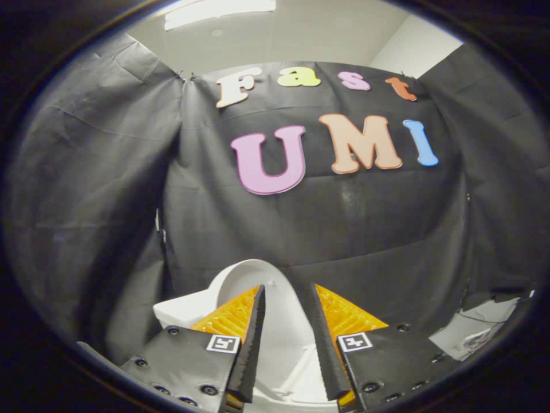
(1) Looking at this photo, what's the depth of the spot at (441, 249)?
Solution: Roughly 24.6 inches from the viewpoint.
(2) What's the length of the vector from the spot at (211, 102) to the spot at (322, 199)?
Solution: roughly 34.8 inches
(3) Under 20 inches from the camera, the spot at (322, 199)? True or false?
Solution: False.
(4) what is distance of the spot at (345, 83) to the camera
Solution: Looks like 33.6 inches.
